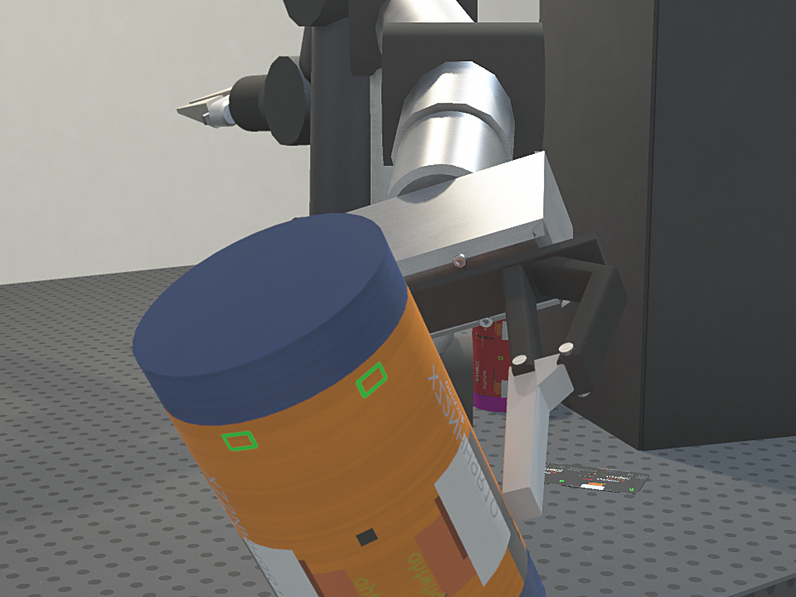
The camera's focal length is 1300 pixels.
the spot at pixel (x=170, y=95) z-depth = 352.4 cm.
the card at pixel (x=594, y=478) z-depth = 107.8 cm.
the spot at pixel (x=245, y=571) z-depth = 88.8 cm.
the spot at pixel (x=722, y=302) z-depth = 115.1 cm.
the spot at pixel (x=576, y=148) z-depth = 124.3 cm.
the spot at pixel (x=368, y=248) z-depth = 31.9 cm.
distance between the spot at pixel (x=170, y=95) and the card at pixel (x=594, y=478) = 266.0 cm.
